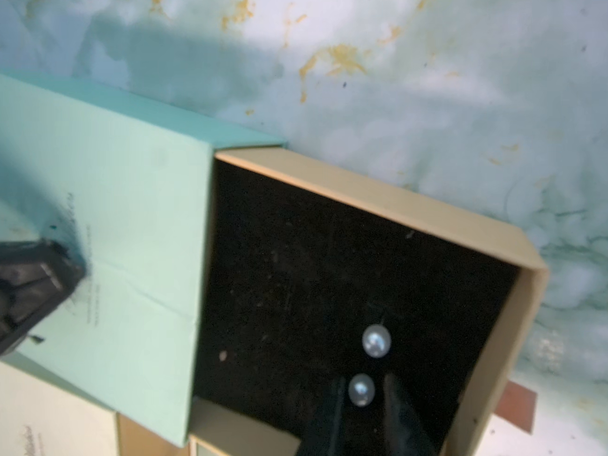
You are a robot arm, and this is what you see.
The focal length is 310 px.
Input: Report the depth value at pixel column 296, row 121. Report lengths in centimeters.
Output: 10.6 centimeters.
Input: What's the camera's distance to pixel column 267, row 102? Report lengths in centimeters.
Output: 10.9 centimeters.
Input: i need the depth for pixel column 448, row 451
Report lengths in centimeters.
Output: 8.2 centimeters.
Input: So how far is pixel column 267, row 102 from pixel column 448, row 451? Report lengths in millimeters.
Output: 113 millimeters.
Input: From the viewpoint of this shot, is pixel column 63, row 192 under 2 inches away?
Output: No.
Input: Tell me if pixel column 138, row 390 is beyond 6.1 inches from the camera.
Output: No.
